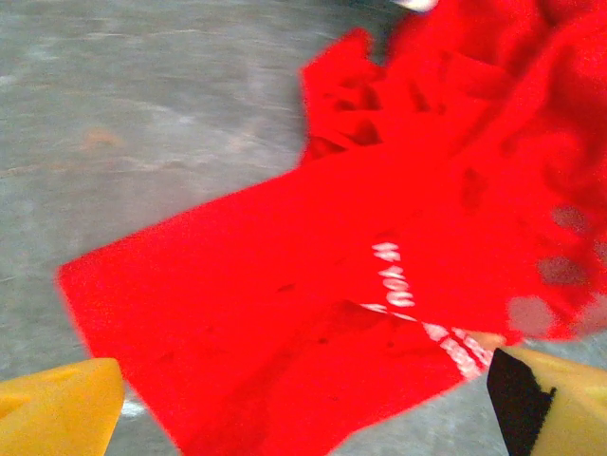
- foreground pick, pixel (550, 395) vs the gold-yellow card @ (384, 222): Not visible.
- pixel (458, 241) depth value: 18 centimeters.
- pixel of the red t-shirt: (285, 314)
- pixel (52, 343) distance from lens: 19 centimeters.
